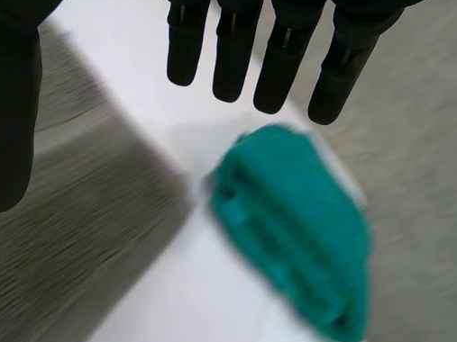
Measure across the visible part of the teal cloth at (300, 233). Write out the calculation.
Real size: about 17.6 cm
Edges: (237, 142), (365, 325)
Apparent size = sqrt((365 - 237)^2 + (325 - 142)^2) = 223 px
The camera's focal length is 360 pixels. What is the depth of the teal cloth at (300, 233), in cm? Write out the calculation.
Depth = focal length * real size / apparent size = 360 * 17.6 / 223 = 28.4 cm
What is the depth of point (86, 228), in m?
0.213
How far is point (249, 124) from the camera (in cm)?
44.7
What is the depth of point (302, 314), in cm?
31.0
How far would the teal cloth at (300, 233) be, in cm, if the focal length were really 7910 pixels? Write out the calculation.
Depth = focal length * real size / apparent size = 7910 * 17.6 / 223 = 624.3 cm
